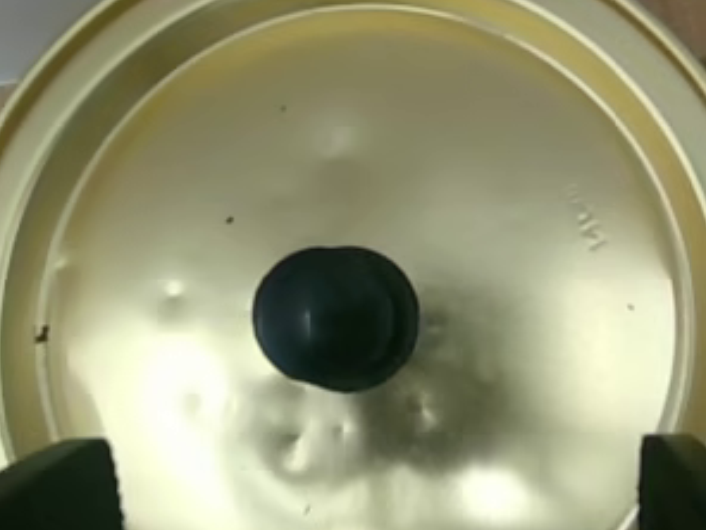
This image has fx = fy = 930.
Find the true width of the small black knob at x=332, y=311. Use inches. About 1.1 inches.
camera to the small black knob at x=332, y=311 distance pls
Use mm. About 154 millimeters.
